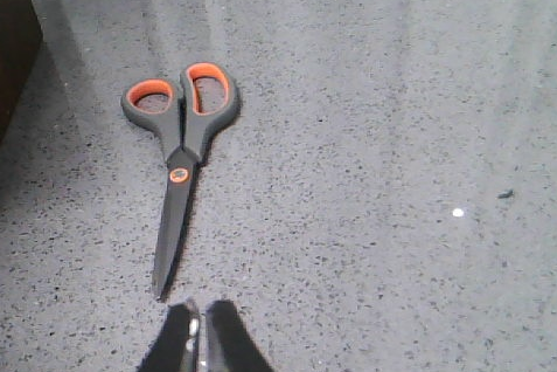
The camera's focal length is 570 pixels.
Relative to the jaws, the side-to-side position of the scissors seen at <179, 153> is 1.0 cm to the left.
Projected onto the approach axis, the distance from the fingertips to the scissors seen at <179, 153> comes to 22.5 cm.
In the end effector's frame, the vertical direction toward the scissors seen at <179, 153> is down.
